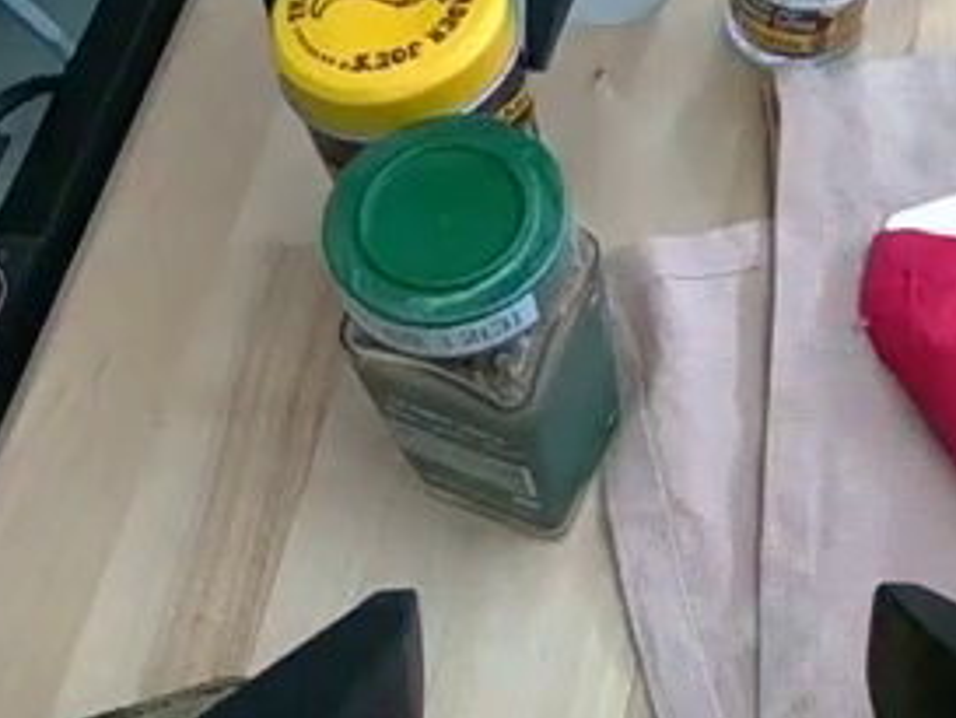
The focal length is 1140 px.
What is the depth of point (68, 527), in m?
0.308
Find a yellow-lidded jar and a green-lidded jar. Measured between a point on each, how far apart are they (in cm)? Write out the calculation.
Yellow-lidded jar: at (390, 12), depth ~ 21.6 cm
Green-lidded jar: at (460, 257), depth ~ 19.8 cm
Offset across the image ~ 5.2 cm
Depth offset = 21.6 - 19.8 = 1.8 cm
Total distance = sqrt(offset across the image**2 + depth offset**2) = sqrt(5.2**2 + 1.8**2) = 5.5 cm
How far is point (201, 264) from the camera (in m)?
0.337
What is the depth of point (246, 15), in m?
0.375
